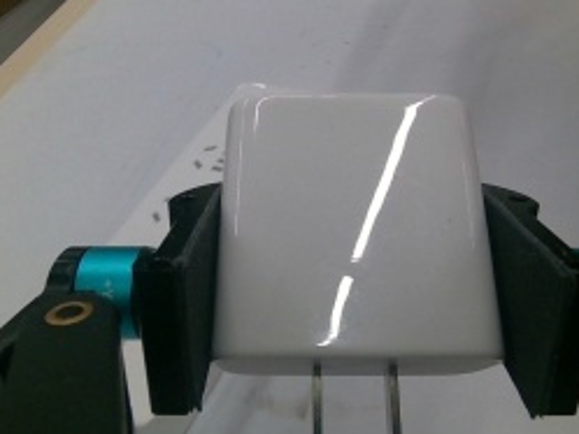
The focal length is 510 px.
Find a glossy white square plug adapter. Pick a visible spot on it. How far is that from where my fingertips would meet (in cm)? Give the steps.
Where the fingertips would meet: at (345, 251), depth ≈ 11.4 cm
Glossy white square plug adapter: at (354, 284), depth ≈ 9.0 cm
Ahead = object depth − fingertip depth = 9.0 − 11.4 = -2.4 cm
Right of the fingertips ≈ 0.0 cm
Down from the fingertips ≈ 0.4 cm
Total distance = √(ahead² + right² + down²) = √((-2.4)² + 0.0² + 0.4²) = 2.4 cm
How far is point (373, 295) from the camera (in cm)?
9.0
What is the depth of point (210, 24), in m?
0.45
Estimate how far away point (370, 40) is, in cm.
38.1
